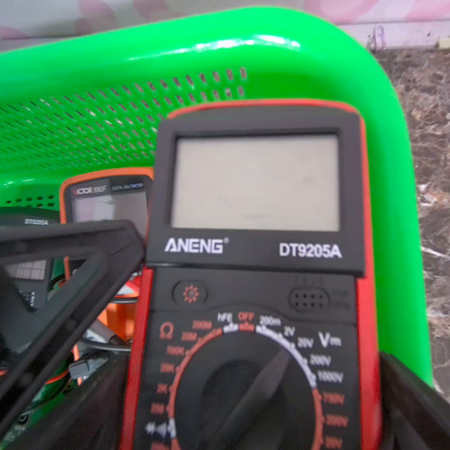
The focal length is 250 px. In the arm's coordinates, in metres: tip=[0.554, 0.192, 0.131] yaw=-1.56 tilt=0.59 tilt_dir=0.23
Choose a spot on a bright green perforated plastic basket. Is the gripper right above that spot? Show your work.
Bright green perforated plastic basket: pixel (7, 122)
Spot straight below the gripper: (271, 308)
Offset right in the image ≈ -0.163 m
Offset up in the image ≈ 0.117 m
Image right, in the arm's axes = (cos(yaw), sin(yaw)) = (cos(-1.56), sin(-1.56)) = (0.011, -1.000)
Image up, in the arm's axes = (-sin(yaw), cos(yaw)) = (1.000, 0.011)
Move = offset right * image right + offset up * image up = -0.163 * (0.011, -1.000) + 0.117 * (1.000, 0.011) = (0.115, 0.164) m
Target = tip + move = (0.554, 0.192) + (0.115, 0.164) = (0.669, 0.356) m
Length of the move = sqrt(0.115^2 + 0.164^2) = 0.200 m
Lined up (within 0.02 m)? 0.200 >= 0.02, so no
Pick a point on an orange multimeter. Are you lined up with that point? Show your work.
Orange multimeter: pixel (107, 194)
Spot straight below the gripper: (271, 308)
Offset right in the image ≈ -0.107 m
Offset up in the image ≈ 0.077 m
Image right, in the arm's axes = (cos(yaw), sin(yaw)) = (cos(-1.56), sin(-1.56)) = (0.011, -1.000)
Image up, in the arm's axes = (-sin(yaw), cos(yaw)) = (1.000, 0.011)
Move = offset right * image right + offset up * image up = -0.107 * (0.011, -1.000) + 0.077 * (1.000, 0.011) = (0.076, 0.108) m
Target = tip + move = (0.554, 0.192) + (0.076, 0.108) = (0.630, 0.300) m
Length of the move = sqrt(0.076^2 + 0.108^2) = 0.132 m
Lined up (within 0.02 m)? 0.132 >= 0.02, so no
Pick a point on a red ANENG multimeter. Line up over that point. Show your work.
Red ANENG multimeter: pixel (287, 203)
Spot straight below the gripper: (271, 308)
Offset right in the image ≈ 0.014 m
Offset up in the image ≈ 0.056 m
Image right, in the arm's axes = (cos(yaw), sin(yaw)) = (cos(-1.56), sin(-1.56)) = (0.011, -1.000)
Image up, in the arm's axes = (-sin(yaw), cos(yaw)) = (1.000, 0.011)
Move = offset right * image right + offset up * image up = 0.014 * (0.011, -1.000) + 0.056 * (1.000, 0.011) = (0.056, -0.013) m
Target = tip + move = (0.554, 0.192) + (0.056, -0.013) = (0.610, 0.179) m
Length of the move = sqrt(0.056^2 + (-0.013)^2) = 0.057 m
Lined up already (within 0.02 m)? 0.057 >= 0.02, so no
